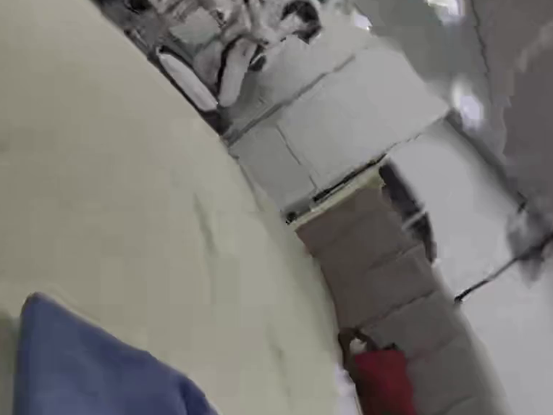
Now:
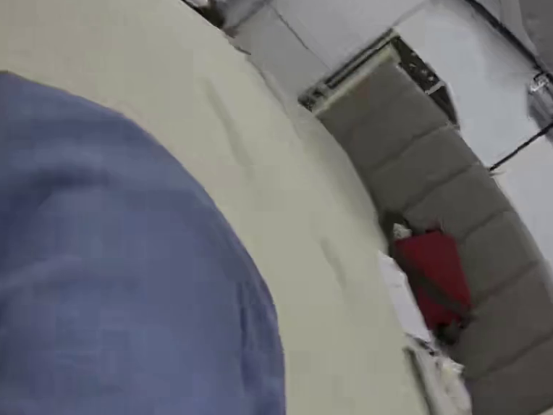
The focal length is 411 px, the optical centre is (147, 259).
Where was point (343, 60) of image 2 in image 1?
[333, 180]
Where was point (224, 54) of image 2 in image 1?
[215, 156]
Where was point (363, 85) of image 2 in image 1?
[347, 201]
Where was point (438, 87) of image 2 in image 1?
[421, 216]
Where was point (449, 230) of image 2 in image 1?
[405, 349]
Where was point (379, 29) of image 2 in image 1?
[372, 153]
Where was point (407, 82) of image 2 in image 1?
[389, 206]
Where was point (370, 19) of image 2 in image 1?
[365, 143]
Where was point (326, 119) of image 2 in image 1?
[304, 234]
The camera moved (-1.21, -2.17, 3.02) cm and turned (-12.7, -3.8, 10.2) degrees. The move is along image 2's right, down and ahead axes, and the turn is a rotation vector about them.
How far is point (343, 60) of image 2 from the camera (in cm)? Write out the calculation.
In image 1: (333, 180)
Lens distortion: too large to triangulate
Estimated depth ≈ 239.8 cm
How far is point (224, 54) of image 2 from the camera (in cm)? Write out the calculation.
In image 1: (215, 156)
Lens distortion: too large to triangulate
Estimated depth ≈ 76.7 cm
